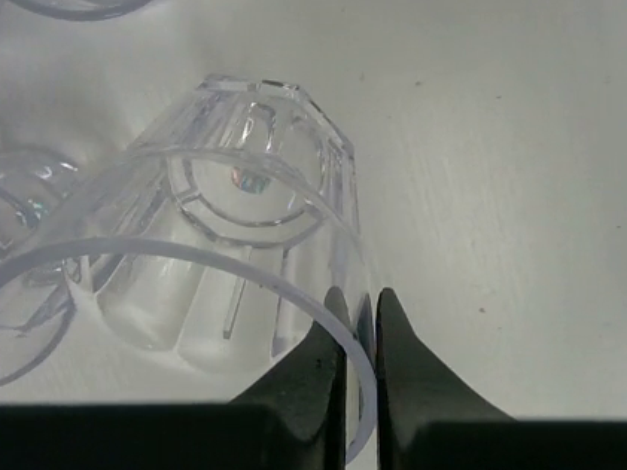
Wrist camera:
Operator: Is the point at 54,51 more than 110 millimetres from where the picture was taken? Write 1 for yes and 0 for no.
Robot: 1
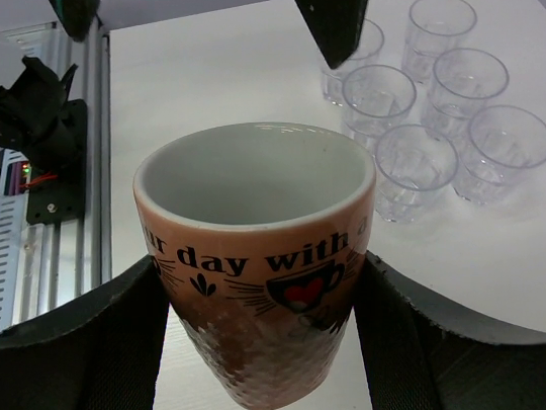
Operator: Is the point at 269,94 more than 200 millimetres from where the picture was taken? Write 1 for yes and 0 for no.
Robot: 1
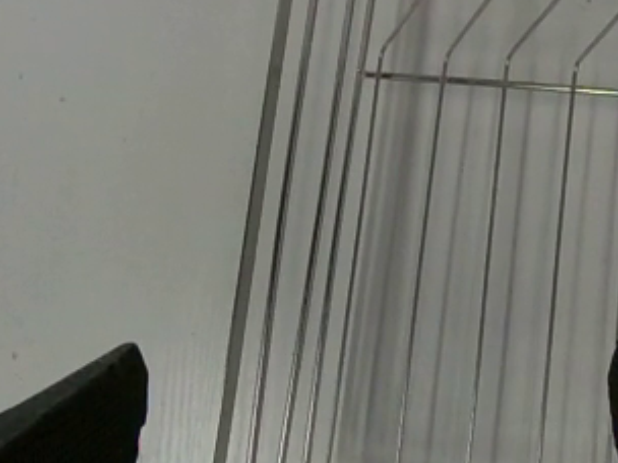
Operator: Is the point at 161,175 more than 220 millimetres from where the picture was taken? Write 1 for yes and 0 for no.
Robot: 1
